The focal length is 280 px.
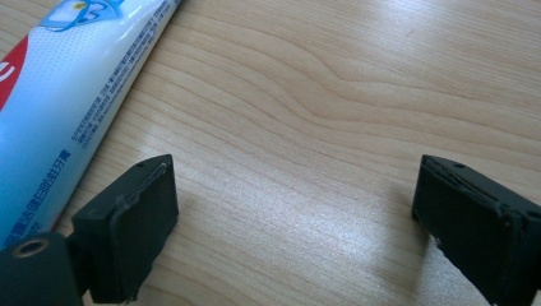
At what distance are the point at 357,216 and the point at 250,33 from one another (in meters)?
0.105

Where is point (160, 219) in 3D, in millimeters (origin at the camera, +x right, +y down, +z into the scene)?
(-30, 18, 76)

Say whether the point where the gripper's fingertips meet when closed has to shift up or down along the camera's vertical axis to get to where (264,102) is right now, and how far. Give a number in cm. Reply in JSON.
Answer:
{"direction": "up", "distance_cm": 2.9}

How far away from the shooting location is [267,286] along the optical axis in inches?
3.52

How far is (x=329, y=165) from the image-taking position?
0.360ft

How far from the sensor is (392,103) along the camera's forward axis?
4.86 inches

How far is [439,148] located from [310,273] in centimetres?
7.3

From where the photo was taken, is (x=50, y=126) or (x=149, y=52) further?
(x=149, y=52)

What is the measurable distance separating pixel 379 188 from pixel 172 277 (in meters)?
0.080

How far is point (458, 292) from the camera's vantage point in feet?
0.289

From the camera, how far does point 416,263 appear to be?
92mm

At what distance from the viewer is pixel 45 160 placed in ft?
0.275

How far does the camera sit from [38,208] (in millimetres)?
82

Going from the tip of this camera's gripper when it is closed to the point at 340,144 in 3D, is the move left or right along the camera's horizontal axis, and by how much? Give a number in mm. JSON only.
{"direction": "right", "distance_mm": 20}

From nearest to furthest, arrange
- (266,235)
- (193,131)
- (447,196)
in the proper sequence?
(447,196)
(266,235)
(193,131)

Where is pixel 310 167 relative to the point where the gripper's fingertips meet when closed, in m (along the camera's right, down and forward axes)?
(0.007, -0.001, -0.003)

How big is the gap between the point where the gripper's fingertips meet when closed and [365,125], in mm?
37

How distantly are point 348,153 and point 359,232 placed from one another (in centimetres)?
3.1

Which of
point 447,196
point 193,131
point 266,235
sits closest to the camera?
point 447,196

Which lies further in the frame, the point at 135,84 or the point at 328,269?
the point at 135,84

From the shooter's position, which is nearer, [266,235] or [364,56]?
[266,235]

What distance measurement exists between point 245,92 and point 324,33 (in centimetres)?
5.6

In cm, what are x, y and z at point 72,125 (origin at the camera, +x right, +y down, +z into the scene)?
(-6.6, -0.9, 9.2)

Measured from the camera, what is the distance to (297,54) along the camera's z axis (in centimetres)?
13.8

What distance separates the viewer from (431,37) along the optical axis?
143 mm

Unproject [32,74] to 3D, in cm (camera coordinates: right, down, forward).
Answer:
(-7.8, -2.6, 9.1)

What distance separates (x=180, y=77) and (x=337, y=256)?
0.104 m
